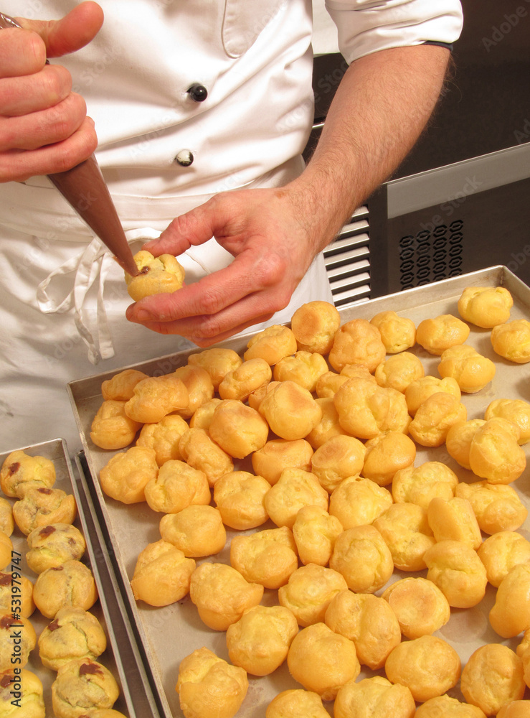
In this image, the depth of the golden brown pastry located at (365,625) is roughly 572 mm.
